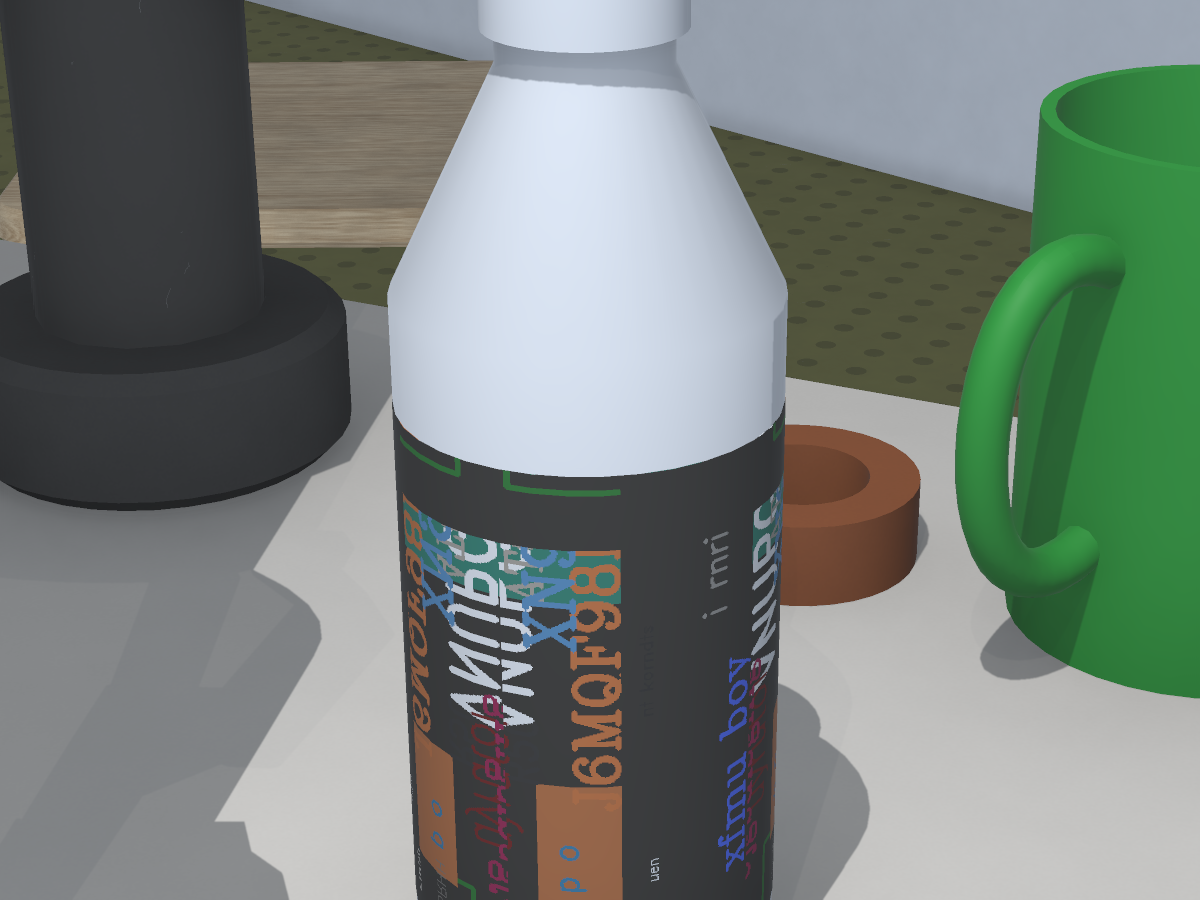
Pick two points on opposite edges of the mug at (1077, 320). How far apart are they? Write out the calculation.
True size ≈ 12.1 cm
Endpoints: (1077, 80), (1077, 668)
Apparent size = 668 - 80 = 588 px
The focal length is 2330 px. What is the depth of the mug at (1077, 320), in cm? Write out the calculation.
Distance from the camera = focal length × true size / apparent size = 2330 × 12.1 / 588 = 47.9 cm
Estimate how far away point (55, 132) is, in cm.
53.3
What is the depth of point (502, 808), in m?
0.352
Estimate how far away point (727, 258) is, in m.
0.328
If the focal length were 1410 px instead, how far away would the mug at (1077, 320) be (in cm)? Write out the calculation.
Distance from the camera = focal length × true size / apparent size = 1410 × 12.1 / 588 = 29.0 cm
